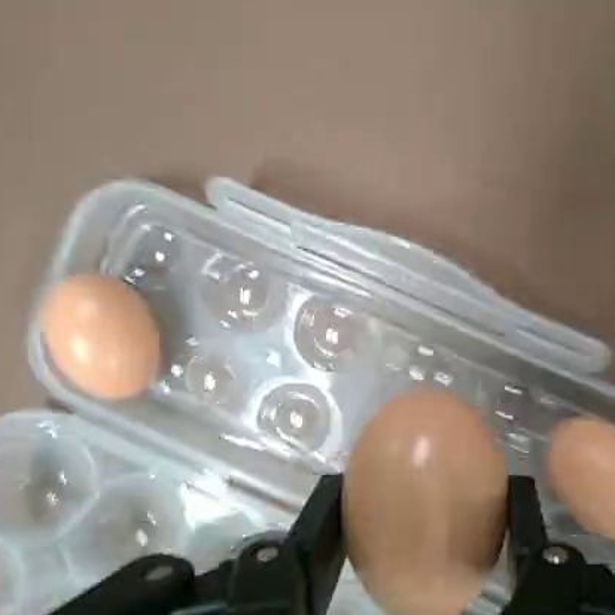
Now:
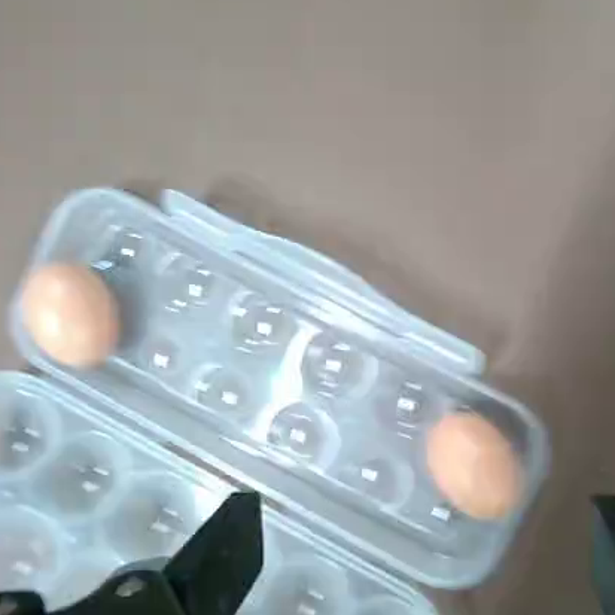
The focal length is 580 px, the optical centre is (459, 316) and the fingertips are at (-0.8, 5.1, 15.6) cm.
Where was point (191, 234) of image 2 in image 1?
[241, 229]
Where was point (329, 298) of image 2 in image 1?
[411, 294]
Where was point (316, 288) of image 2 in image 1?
[396, 283]
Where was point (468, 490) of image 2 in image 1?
[601, 507]
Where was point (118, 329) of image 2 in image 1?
[158, 349]
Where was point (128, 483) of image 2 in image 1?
[186, 529]
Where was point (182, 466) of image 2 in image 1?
[248, 505]
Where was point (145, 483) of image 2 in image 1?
[206, 528]
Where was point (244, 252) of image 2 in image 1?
[308, 246]
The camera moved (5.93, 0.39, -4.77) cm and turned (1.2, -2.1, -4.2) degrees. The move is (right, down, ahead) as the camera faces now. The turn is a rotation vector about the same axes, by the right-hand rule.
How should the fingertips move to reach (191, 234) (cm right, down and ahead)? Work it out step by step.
Same point in image 1: (241, 229)
Lens distortion: small
Without the rotation = (241, 229) rotated by (-1.2, 2.1, 4.2) degrees = (272, 228)
Parallax in x = 272 - 191 = 81 px
Pixels from centre = 272 - 459 = -187 px
Depth = (focal length × move right - pixels from centre × move ahead) / parallax = (580 × 5.93 - (-187) × (-4.77)) / 81 = (3439.4 - 891.99) / 81 = 2547.41 / 81 = 31.4 cm
Right of the camera ≈ -14.7 cm
Down from the camera ≈ -4.5 cm
Offset = (right, down, depth) - fingertips = (-14.7, -4.5, 31.4) - (-0.8, 5.1, 15.6) = (-13.9, -9.6, 15.8) cm
Between the fingers? no
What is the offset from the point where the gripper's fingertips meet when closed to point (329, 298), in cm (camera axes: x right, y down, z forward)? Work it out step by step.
Same point in image 1: (411, 294)
Lens distortion: small
Without the rotation = (411, 294) rotated by (-1.2, 2.1, 4.2) degrees = (434, 304)
Parallax in x = 434 - 329 = 105 px
Pixels from centre = 434 - 459 = -25 px
Depth = (focal length × move right - pixels from centre × move ahead) / parallax = (580 × 5.93 - (-25) × (-4.77)) / 105 = (3439.4 - 119.25) / 105 = 3320.15 / 105 = 31.6 cm
Right of the camera = (x - centre x) × depth / focal length = (329 - 459) × 31.6 / 580 = -7.1 cm
Down from the camera = (y - centre y) × depth / focal length = (298 - 316) × 31.6 / 580 = -1.0 cm
Offset = (right, down, depth) - fingertips = (-7.1, -1.0, 31.6) - (-0.8, 5.1, 15.6) = (-6.3, -6.1, 16.0) cm
Between the fingers? no
